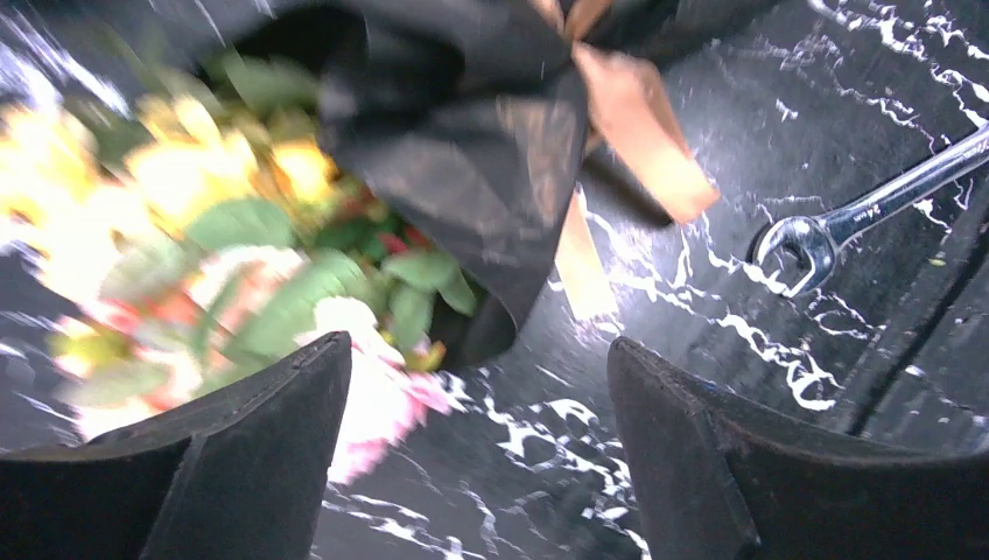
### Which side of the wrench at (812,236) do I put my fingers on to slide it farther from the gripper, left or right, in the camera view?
left

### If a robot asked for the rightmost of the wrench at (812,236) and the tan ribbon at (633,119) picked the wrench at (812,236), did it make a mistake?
no

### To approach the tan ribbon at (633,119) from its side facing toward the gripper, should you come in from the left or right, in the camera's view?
left

